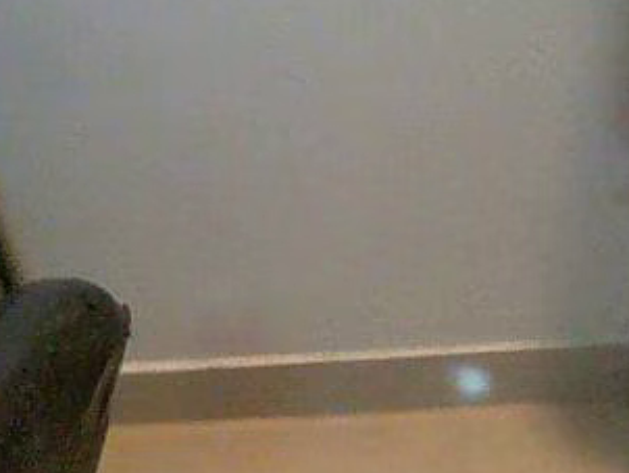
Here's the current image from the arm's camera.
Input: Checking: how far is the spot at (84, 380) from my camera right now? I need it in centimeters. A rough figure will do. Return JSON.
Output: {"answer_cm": 9}
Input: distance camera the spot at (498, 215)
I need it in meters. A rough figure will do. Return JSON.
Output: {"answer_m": 0.85}
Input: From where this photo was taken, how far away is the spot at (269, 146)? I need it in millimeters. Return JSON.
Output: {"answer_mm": 816}
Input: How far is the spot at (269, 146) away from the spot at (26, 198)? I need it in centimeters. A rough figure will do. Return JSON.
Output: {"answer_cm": 25}
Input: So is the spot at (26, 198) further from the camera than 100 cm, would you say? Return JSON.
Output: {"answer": false}
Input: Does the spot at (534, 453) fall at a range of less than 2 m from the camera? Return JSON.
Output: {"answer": true}
